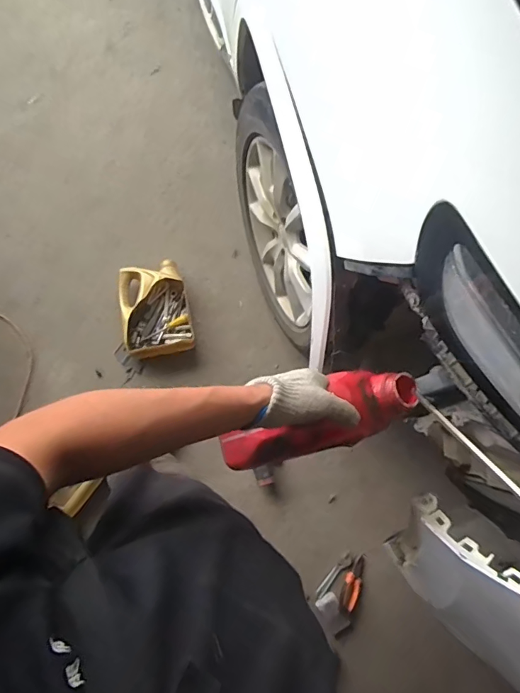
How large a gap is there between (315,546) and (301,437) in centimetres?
83.9

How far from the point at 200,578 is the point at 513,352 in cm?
46.0

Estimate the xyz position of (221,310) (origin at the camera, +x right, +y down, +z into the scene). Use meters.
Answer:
(-0.127, -0.117, 1.508)

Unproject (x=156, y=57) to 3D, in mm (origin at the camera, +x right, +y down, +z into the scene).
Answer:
(-390, -1096, 1740)

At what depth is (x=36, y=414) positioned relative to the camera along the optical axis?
0.385m

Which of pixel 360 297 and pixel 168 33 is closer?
pixel 360 297

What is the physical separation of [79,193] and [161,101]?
1.514ft

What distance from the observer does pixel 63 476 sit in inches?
14.83

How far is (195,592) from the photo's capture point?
1.063 feet

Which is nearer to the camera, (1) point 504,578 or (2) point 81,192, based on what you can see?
(1) point 504,578

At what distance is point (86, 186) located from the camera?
5.262 ft

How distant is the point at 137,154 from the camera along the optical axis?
164.4cm

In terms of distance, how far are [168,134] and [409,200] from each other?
49.92 inches

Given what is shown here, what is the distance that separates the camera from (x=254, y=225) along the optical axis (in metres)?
1.405

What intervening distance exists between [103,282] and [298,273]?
0.741 m

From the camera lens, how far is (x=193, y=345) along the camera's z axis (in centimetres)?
146.1

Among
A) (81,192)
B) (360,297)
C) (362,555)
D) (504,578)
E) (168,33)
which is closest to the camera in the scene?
(504,578)

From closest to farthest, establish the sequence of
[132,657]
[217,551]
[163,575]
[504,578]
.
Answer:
[132,657] → [163,575] → [217,551] → [504,578]

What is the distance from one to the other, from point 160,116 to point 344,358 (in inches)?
47.36

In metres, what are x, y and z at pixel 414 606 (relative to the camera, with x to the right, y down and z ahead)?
(0.437, 0.738, 1.303)

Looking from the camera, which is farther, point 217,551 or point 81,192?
point 81,192

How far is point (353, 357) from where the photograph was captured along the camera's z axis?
102.3 cm

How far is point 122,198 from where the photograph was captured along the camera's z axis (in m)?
1.616
